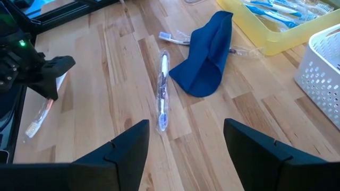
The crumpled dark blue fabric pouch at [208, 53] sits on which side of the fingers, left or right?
Right.

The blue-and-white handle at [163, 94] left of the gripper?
Yes.

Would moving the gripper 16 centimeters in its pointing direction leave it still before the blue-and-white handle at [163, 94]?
Yes.

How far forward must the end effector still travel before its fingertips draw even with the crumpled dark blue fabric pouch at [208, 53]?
Around 0.26 meters.

